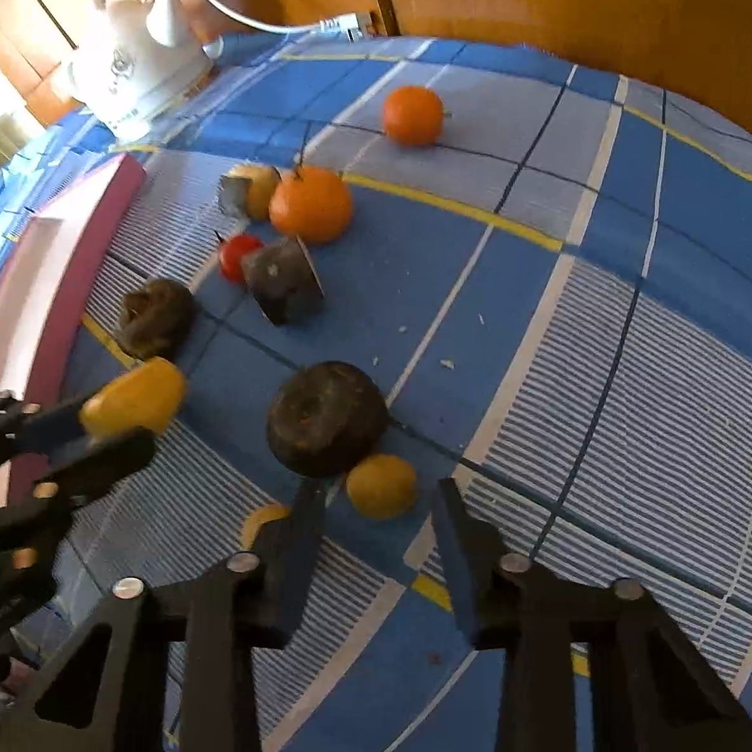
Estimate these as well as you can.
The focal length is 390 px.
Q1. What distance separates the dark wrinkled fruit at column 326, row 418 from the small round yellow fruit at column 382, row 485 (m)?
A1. 0.029

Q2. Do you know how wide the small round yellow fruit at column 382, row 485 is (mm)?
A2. 23

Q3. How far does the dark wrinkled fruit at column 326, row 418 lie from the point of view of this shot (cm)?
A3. 12.9

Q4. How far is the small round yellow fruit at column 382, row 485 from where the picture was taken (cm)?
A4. 12.3

